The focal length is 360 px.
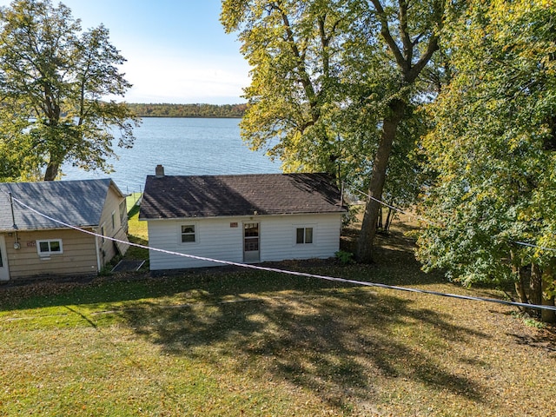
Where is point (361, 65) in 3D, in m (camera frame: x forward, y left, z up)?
(16.12, -3.75, 6.39)

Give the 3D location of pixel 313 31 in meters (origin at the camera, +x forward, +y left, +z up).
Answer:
(17.00, -1.66, 8.34)

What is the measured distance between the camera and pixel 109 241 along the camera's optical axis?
56.5 ft

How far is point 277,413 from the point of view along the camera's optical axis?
7246 millimetres

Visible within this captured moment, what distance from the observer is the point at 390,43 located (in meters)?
15.8

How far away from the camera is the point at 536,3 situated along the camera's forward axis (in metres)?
7.33

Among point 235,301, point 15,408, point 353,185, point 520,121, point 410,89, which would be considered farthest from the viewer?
point 353,185

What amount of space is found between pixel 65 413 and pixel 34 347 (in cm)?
338

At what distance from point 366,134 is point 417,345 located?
38.4 feet

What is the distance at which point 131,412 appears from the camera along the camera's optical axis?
7195 mm

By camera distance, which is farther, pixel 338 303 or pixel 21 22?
pixel 21 22

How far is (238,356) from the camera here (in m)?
9.23

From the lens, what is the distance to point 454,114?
10742 mm

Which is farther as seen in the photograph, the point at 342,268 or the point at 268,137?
the point at 268,137

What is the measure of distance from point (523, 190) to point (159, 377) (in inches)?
411

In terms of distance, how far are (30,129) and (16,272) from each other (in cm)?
1143

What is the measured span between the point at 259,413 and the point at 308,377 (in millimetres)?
1619

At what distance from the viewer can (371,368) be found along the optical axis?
8773mm

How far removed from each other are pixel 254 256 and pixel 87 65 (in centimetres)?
1741

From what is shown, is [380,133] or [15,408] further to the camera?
[380,133]

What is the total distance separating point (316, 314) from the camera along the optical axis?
11.8 metres

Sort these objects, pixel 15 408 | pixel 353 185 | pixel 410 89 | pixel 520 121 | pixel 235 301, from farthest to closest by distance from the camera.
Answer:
pixel 353 185 → pixel 410 89 → pixel 235 301 → pixel 520 121 → pixel 15 408

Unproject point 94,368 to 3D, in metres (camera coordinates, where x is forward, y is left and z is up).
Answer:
(8.61, 4.39, -3.83)
